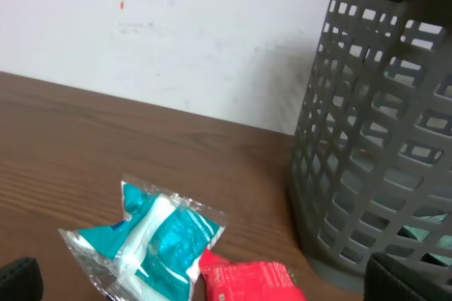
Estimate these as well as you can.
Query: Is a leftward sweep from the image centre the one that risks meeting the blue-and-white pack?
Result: yes
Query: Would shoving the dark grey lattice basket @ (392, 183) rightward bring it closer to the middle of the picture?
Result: no
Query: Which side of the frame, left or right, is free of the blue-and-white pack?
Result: right
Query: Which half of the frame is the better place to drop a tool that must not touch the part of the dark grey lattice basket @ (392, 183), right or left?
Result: left
